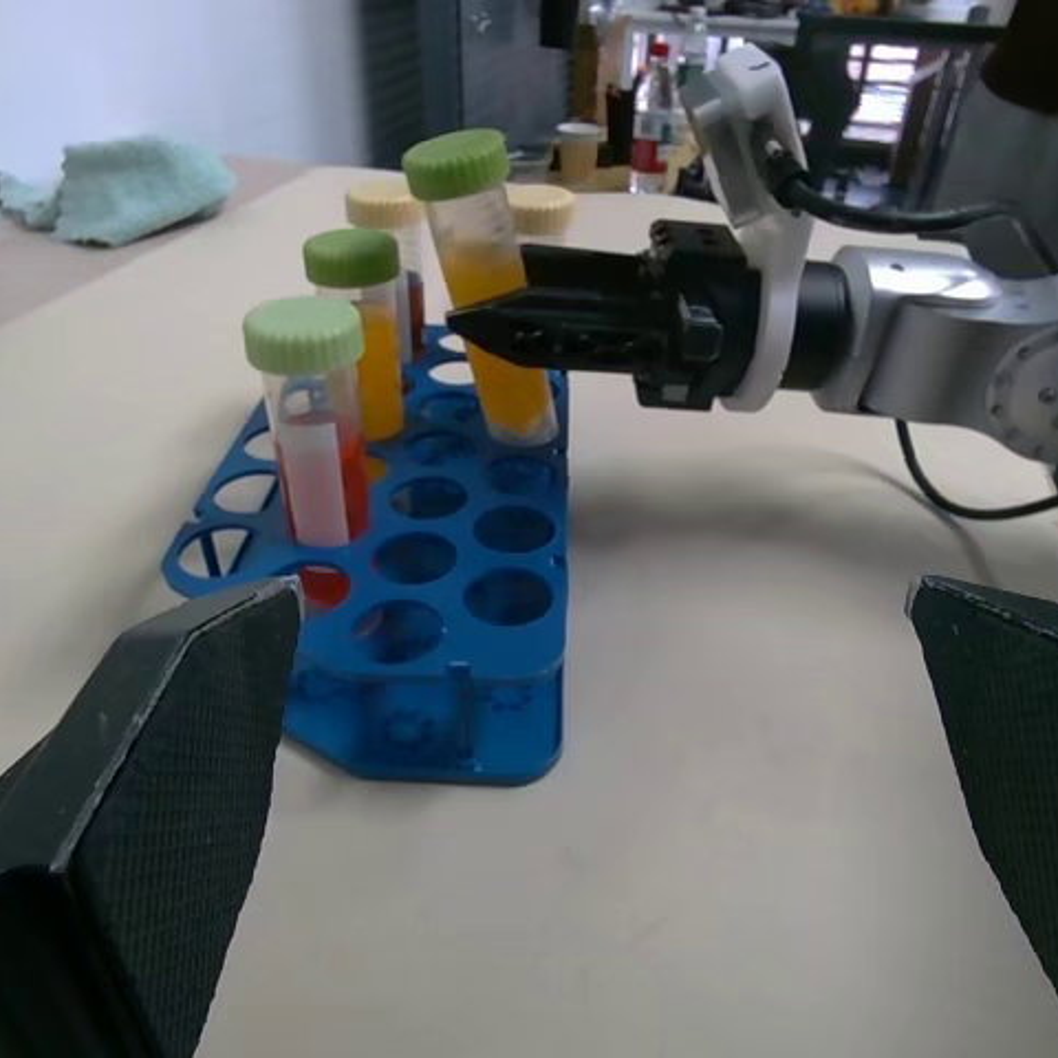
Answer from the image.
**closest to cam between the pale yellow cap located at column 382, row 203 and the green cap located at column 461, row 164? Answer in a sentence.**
Comparing the pale yellow cap located at column 382, row 203 and the green cap located at column 461, row 164, the smaller distance from the camera belongs to the green cap.

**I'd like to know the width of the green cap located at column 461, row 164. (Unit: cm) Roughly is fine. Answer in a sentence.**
A grasp on the green cap located at column 461, row 164 requires a jaw opening of about 3 centimetres.

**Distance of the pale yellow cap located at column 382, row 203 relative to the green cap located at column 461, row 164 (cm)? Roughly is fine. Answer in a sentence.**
The estimated distance from the pale yellow cap located at column 382, row 203 to the green cap located at column 461, row 164 is 11 centimetres.

